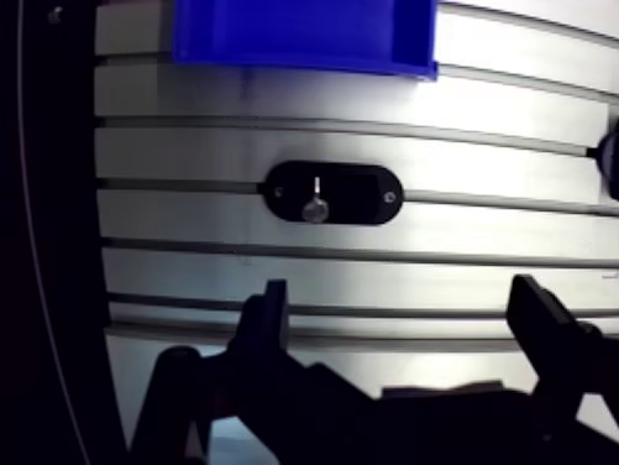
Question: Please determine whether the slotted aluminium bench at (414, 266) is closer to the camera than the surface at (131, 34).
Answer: Nope

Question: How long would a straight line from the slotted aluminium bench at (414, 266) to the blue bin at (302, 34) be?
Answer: About 7.9 inches

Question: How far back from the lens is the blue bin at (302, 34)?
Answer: About 12.9 inches

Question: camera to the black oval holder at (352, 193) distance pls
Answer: About 13.6 inches

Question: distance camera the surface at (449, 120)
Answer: About 13.5 inches

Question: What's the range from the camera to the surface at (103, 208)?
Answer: About 14.3 inches

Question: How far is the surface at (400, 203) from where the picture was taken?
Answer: About 13.9 inches

